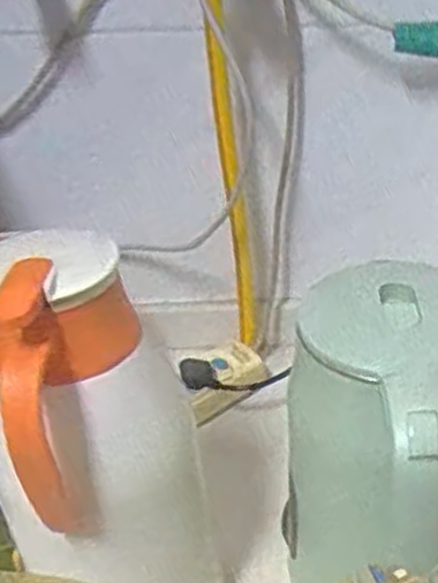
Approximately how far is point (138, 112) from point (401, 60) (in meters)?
0.274

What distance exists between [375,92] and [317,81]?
0.189 ft

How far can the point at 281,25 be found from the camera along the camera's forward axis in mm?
721

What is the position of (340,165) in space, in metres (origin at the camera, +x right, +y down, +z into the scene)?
(0.119, -0.120, 0.820)

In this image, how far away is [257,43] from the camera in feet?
2.370

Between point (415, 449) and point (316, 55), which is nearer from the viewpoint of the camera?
point (415, 449)

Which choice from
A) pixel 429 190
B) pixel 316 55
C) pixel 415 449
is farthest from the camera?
pixel 429 190

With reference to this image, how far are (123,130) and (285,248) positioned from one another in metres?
0.210

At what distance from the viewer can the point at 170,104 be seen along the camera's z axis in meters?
0.885

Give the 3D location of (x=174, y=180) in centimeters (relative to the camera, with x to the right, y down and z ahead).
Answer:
(-4.8, -12.4, 100.0)

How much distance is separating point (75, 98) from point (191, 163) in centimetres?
18.8

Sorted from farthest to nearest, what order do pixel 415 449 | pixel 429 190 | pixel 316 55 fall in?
pixel 429 190
pixel 316 55
pixel 415 449

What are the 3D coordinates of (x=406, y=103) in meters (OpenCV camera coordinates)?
(0.176, -0.173, 0.792)

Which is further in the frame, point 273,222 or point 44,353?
point 273,222

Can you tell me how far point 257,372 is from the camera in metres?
0.834

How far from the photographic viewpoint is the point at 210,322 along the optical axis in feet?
3.067

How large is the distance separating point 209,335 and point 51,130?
0.863 feet

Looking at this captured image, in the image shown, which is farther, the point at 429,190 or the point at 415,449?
the point at 429,190

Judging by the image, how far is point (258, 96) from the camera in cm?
76.1

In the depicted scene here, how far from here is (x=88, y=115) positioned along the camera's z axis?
0.867 meters

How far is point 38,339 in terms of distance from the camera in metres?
0.470

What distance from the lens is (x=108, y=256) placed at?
49.2 cm

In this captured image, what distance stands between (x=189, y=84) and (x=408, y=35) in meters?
0.243
